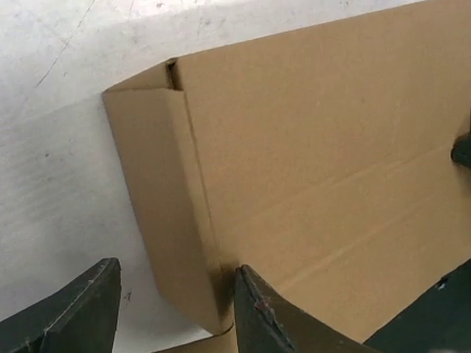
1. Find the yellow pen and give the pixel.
No yellow pen in this image
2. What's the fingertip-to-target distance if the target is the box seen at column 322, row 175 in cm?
6.7 cm
